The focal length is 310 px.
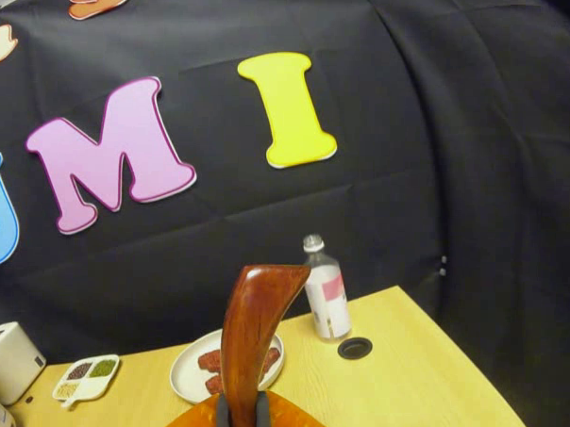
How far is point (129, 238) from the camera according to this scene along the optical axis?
23.15 inches

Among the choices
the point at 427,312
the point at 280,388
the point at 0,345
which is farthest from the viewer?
the point at 427,312

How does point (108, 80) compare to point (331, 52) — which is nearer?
point (108, 80)

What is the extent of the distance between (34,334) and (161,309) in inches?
17.23

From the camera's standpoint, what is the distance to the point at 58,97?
509mm

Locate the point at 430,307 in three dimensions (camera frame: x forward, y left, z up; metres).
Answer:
(0.765, -0.436, -0.287)

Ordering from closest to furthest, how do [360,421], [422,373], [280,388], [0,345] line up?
[360,421] < [422,373] < [280,388] < [0,345]

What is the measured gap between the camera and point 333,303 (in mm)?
415

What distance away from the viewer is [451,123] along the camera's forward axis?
62.8 cm

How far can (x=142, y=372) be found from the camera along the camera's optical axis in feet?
1.47

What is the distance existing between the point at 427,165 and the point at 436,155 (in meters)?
0.04

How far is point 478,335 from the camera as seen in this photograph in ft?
2.06

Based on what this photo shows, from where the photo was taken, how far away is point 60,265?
1.844 ft

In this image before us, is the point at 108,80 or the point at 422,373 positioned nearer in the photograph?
the point at 422,373

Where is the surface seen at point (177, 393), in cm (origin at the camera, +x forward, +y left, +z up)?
(34.6, 15.2, -29.8)

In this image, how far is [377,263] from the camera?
2.311 feet

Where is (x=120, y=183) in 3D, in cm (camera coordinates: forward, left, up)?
(57.0, 34.3, 8.5)

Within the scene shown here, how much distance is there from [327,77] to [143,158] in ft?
1.50

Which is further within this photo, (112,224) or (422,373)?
(112,224)

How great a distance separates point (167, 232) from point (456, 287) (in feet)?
2.45

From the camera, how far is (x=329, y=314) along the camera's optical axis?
0.42m

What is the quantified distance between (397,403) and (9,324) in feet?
2.85

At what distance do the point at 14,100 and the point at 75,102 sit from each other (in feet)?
0.69
